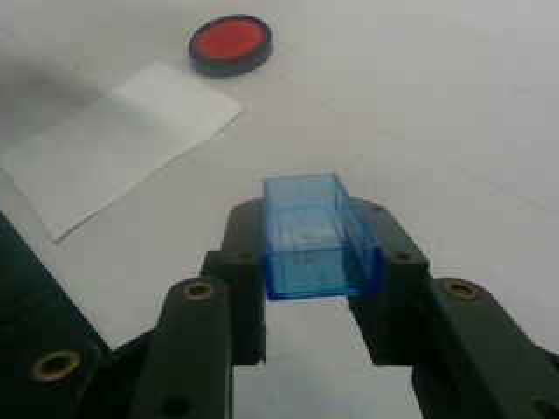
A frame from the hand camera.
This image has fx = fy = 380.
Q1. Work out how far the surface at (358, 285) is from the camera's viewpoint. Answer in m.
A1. roughly 0.08 m

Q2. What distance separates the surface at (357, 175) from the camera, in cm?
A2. roughly 23 cm

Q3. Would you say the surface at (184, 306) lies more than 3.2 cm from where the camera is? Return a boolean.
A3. true

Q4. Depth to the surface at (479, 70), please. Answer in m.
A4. roughly 0.27 m

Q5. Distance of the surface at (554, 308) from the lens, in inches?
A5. roughly 7 in

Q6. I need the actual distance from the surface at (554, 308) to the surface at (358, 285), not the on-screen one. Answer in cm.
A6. roughly 15 cm

